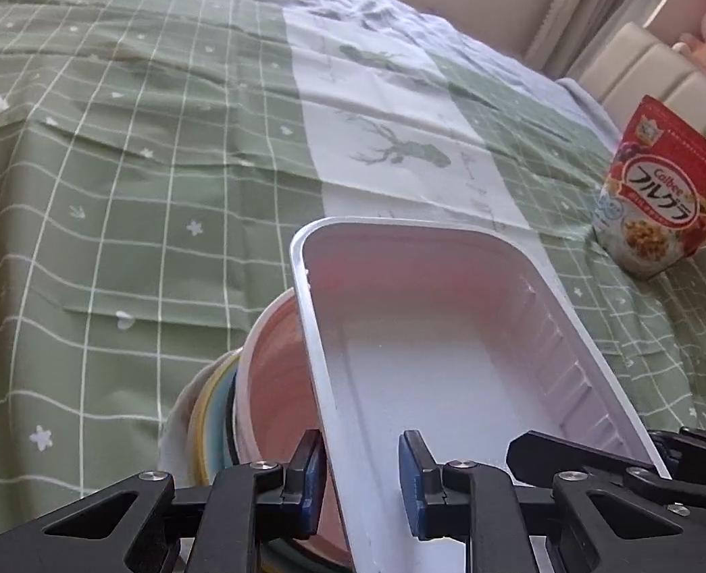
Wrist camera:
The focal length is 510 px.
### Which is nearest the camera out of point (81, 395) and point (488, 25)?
point (81, 395)

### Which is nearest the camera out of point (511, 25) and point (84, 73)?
point (84, 73)

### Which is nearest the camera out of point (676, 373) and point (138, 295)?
point (138, 295)

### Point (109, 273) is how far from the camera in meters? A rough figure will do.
0.34

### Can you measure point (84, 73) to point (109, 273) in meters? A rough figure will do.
0.30

